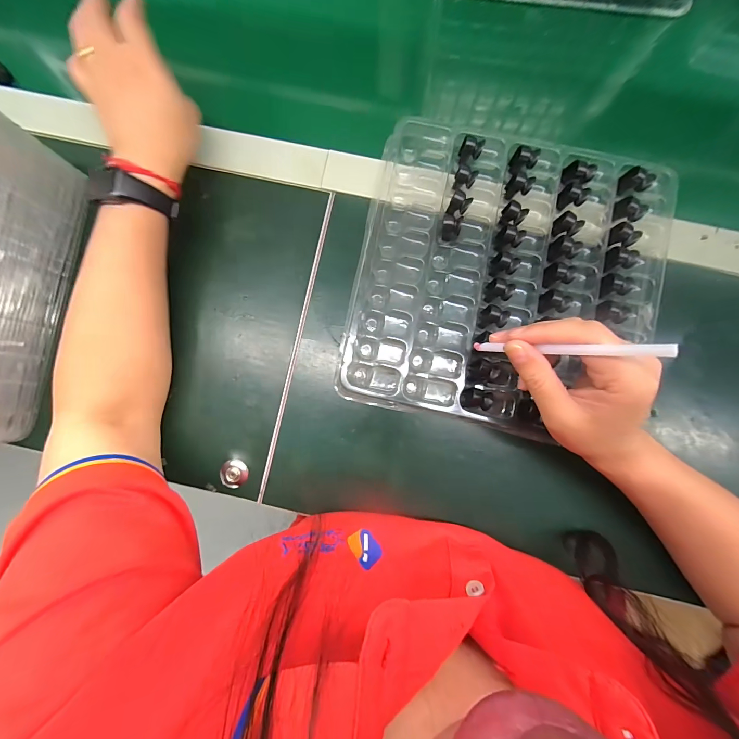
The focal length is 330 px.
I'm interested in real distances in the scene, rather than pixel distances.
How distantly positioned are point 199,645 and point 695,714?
228 millimetres

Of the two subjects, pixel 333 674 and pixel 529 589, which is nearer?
pixel 333 674

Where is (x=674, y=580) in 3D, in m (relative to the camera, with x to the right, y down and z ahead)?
(0.260, 0.180, 0.284)

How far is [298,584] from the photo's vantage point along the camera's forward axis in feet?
0.61

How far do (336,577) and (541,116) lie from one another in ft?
2.04

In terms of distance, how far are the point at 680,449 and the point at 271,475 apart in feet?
1.21

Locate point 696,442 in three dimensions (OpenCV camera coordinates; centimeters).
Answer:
(28.8, 6.4, 29.3)

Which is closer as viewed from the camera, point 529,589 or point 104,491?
point 104,491

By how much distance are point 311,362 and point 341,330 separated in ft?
0.13

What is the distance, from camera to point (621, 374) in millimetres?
189

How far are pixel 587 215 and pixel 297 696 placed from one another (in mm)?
399

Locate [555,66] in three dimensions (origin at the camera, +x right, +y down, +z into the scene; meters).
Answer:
(0.233, -0.381, 0.418)

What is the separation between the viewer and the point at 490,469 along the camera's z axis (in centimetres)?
30.6

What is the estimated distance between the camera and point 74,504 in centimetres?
18.8

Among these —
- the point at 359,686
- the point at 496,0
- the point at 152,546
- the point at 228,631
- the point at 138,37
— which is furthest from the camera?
the point at 496,0

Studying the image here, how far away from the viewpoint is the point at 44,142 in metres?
0.28

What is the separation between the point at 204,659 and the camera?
0.471 feet

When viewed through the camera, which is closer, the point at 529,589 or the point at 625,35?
the point at 529,589

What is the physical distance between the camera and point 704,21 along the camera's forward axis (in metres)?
0.40

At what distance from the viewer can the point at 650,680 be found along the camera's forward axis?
171 mm

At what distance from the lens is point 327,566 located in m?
0.20

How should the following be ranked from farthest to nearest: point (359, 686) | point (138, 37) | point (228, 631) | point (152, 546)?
point (138, 37)
point (152, 546)
point (228, 631)
point (359, 686)

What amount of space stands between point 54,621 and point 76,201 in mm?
341
